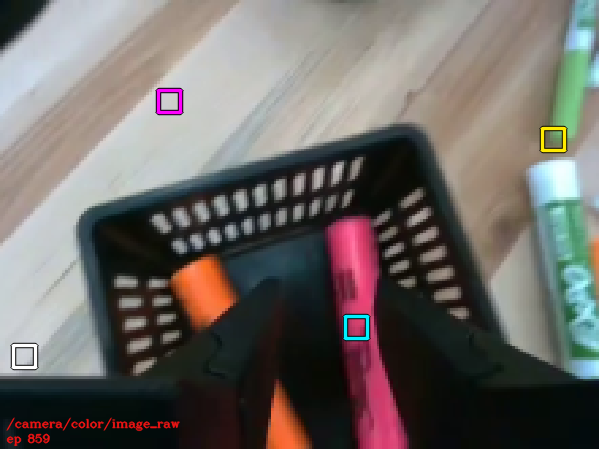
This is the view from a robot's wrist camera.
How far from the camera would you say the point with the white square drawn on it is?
about 6.2in
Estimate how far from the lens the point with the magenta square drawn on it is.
about 7.3in
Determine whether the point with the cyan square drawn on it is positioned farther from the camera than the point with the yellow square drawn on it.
no
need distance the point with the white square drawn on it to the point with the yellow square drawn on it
about 9.8in
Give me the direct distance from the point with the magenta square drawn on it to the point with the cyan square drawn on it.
about 5.1in
